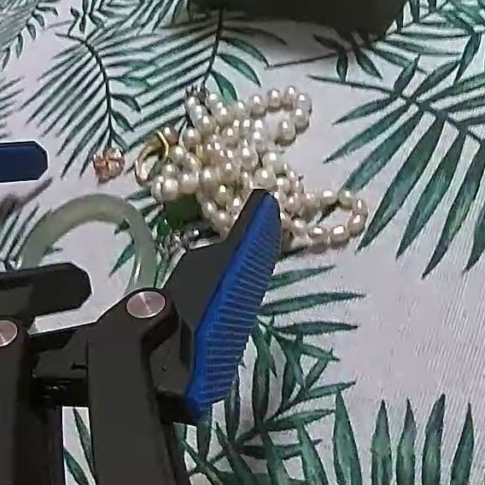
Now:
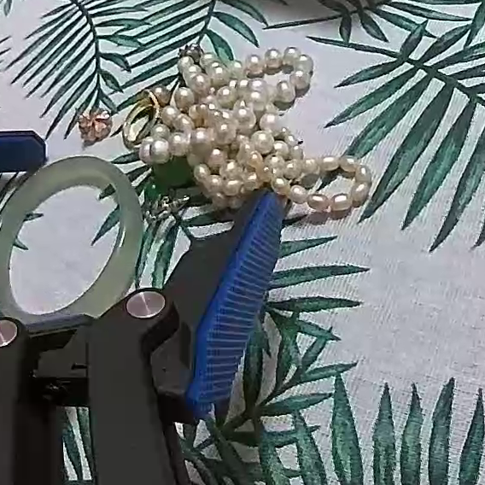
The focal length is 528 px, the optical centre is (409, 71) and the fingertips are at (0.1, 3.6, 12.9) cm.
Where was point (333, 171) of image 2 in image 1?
[332, 204]
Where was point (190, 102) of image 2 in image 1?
[197, 142]
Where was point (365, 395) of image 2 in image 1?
[363, 410]
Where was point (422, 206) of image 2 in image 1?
[414, 235]
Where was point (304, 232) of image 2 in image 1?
[306, 262]
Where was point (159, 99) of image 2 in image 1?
[168, 139]
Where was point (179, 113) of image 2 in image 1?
[187, 152]
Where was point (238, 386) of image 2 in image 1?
[247, 402]
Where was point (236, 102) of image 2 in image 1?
[239, 141]
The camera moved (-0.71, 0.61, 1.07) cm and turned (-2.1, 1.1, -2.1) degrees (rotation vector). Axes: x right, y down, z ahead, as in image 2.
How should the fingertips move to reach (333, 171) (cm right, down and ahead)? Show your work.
In image 1: (332, 204)
Lens distortion: too large to triangulate
Depth by eye ≈ 16.6 cm
Right of the camera = (x − centre x) × depth / focal length = (333 − 409) × 16.6 / 528 = -2.4 cm
Down from the camera = (y − centre y) × depth / focal length = (171 − 71) × 16.6 / 528 = 3.1 cm
Offset = (right, down, depth) − fingertips = (-2.4, 3.1, 16.6) − (0.1, 3.6, 12.9) = (-2.5, -0.5, 3.7) cm
If I closed now, would that point be between the fingertips? no
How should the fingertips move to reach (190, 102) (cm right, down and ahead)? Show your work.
In image 1: (197, 142)
Lens distortion: too large to triangulate
Depth by eye ≈ 18.2 cm
Right of the camera ≈ -8.0 cm
Down from the camera ≈ 1.2 cm
Offset = (right, down, depth) − fingertips = (-8.0, 1.2, 18.2) − (0.1, 3.6, 12.9) = (-8.1, -2.4, 5.3) cm
If I closed now, would that point be between the fingertips? no
